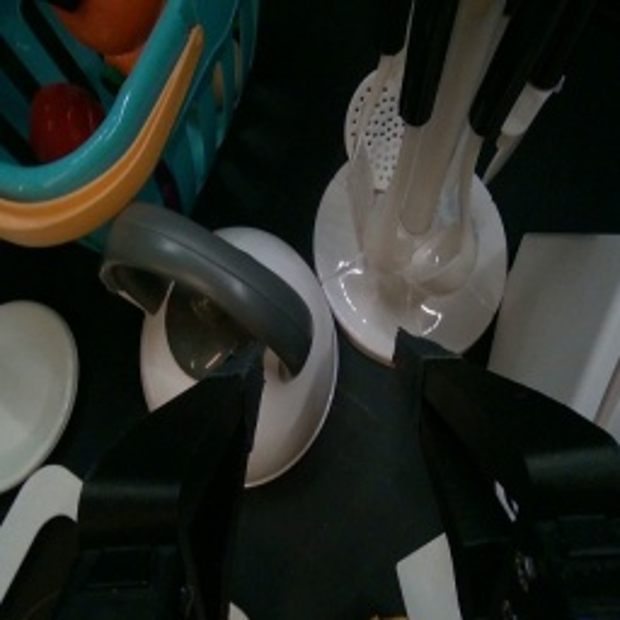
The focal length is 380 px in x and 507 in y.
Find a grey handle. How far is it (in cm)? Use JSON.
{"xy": [148, 248], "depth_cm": 15.3}
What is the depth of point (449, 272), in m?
0.203
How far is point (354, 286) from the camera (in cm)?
26.4
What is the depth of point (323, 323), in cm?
22.9
